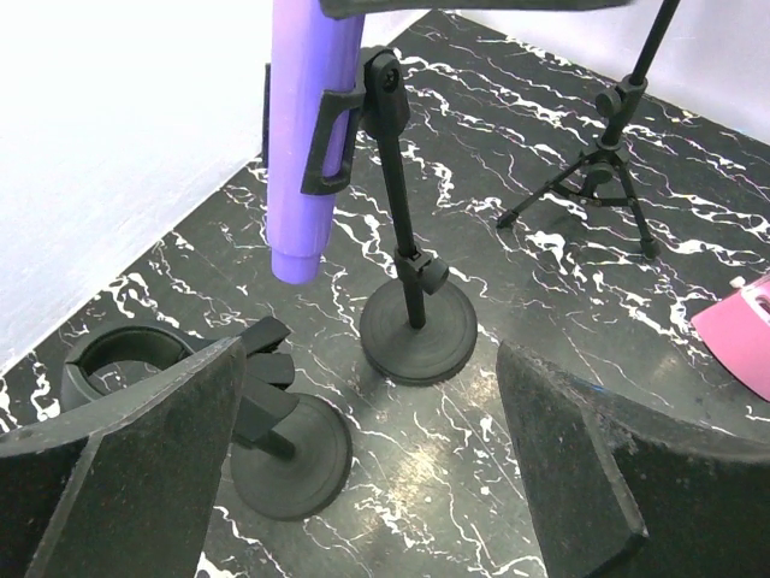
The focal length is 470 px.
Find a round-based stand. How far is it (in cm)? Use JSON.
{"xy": [426, 355], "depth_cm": 44.0}
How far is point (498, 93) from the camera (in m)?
0.606
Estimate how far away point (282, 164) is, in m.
0.198
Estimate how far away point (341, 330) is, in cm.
47.9
